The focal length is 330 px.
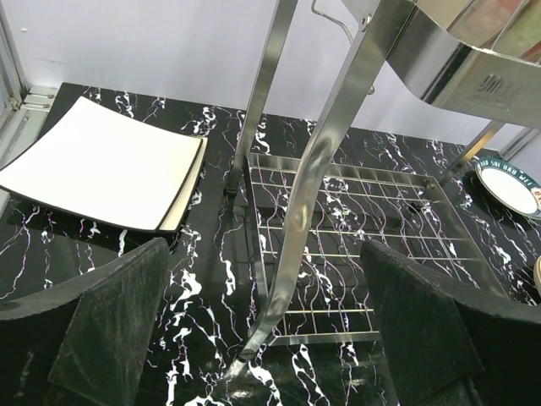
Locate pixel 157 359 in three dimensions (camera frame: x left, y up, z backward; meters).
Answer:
(0.127, -0.170, -0.363)

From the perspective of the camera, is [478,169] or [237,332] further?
[478,169]

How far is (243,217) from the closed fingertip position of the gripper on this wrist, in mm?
380

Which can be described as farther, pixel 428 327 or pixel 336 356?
pixel 336 356

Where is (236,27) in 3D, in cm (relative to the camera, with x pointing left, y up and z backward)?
(6.3, 31.6, -58.0)

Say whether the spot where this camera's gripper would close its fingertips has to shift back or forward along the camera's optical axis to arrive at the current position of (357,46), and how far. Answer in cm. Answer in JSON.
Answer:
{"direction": "forward", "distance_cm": 3.0}

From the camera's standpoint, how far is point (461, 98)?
161mm

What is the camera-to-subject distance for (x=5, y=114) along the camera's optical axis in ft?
1.80

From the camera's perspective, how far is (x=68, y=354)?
2.88 inches

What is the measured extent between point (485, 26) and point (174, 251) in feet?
1.33

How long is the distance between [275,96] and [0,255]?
1.790ft

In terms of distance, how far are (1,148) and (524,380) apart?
0.66 meters

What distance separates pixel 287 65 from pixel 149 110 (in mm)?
285

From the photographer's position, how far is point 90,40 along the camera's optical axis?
1.844ft

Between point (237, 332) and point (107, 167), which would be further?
point (107, 167)

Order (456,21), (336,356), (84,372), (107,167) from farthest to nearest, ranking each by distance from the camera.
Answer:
(107,167)
(336,356)
(456,21)
(84,372)

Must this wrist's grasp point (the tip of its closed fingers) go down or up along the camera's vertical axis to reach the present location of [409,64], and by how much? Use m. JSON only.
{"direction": "up", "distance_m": 0.092}

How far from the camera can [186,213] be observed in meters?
0.50

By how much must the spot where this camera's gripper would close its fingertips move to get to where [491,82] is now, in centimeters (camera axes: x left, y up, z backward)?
(-10.6, 7.8, -0.5)

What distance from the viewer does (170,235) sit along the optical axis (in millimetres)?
468

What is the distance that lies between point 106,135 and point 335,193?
40.5cm

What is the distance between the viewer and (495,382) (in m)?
0.07

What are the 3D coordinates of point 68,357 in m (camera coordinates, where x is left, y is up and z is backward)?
(0.046, -0.034, -0.073)

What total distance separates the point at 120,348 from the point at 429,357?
0.295 ft

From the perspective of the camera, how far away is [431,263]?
57.8 cm

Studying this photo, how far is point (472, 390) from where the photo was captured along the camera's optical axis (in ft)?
0.24

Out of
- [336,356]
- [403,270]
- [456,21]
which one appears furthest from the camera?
[336,356]
